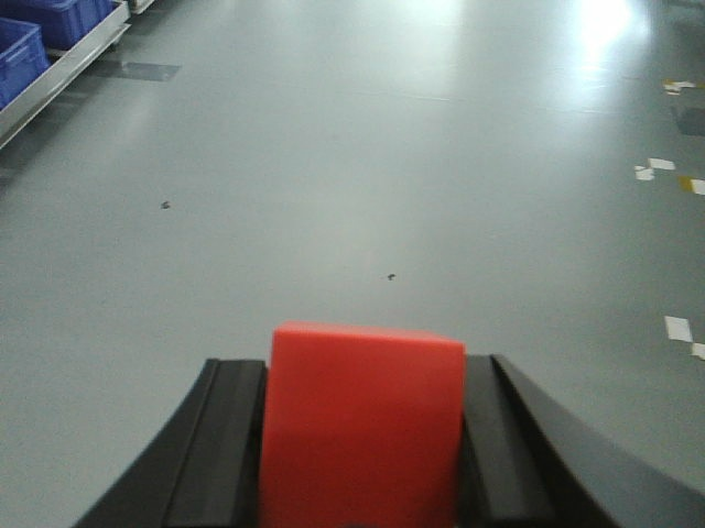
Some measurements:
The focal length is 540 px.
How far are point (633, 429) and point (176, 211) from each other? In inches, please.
51.9 in.

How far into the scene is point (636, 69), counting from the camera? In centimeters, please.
211.5 cm.

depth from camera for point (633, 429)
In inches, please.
45.4 in.

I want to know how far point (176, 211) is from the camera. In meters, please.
1.645 m.

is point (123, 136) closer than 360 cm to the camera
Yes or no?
Yes.

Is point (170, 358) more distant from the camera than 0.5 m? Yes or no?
Yes.

